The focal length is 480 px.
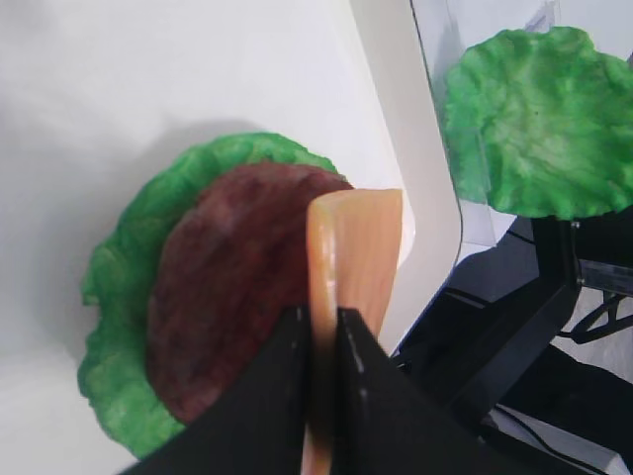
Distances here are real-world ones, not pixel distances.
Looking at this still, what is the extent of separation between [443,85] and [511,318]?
0.285 metres

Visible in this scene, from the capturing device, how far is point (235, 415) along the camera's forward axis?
0.238 feet

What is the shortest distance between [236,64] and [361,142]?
0.077 metres

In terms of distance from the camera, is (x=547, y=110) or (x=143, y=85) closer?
(x=143, y=85)

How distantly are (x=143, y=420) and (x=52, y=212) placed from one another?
0.224ft

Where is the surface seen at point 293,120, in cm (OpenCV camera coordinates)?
(-1.0, -3.9, 19.8)

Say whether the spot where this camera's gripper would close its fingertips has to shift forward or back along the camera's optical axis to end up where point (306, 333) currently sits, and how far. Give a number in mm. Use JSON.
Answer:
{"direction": "back", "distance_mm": 19}

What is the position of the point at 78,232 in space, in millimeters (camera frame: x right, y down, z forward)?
(-72, 5, 147)

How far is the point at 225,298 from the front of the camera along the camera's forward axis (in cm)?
13.6

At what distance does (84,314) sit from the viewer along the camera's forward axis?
15.3 cm

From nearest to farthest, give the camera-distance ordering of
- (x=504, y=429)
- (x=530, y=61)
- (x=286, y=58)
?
(x=286, y=58)
(x=530, y=61)
(x=504, y=429)

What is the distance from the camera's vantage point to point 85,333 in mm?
155

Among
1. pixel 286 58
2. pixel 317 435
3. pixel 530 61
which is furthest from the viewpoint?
pixel 530 61

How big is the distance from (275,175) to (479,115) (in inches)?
6.73

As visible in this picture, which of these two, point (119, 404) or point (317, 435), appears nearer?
point (317, 435)

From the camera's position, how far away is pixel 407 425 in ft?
0.229

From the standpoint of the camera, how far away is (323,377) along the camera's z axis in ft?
0.335

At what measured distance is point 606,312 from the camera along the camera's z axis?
511 mm

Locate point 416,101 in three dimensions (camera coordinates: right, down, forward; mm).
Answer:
(46, -53, 227)

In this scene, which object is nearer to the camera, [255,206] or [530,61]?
[255,206]

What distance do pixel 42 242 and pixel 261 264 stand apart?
63mm

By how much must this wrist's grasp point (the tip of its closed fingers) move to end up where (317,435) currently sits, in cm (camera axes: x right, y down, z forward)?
(-0.1, 1.9, -1.8)

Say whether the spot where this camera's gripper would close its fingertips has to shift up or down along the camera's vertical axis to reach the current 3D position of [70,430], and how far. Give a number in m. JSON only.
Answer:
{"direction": "down", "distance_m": 0.041}

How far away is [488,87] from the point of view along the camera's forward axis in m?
0.261

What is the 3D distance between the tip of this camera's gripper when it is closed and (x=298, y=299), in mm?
34

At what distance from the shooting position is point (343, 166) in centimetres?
22.5

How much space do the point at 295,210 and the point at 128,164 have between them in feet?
0.182
